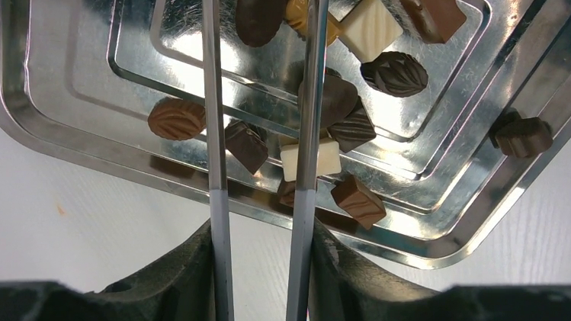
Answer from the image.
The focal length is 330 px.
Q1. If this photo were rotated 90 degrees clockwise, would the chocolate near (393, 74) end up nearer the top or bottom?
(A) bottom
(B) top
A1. A

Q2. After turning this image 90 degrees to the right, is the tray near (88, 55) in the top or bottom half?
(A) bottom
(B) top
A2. B

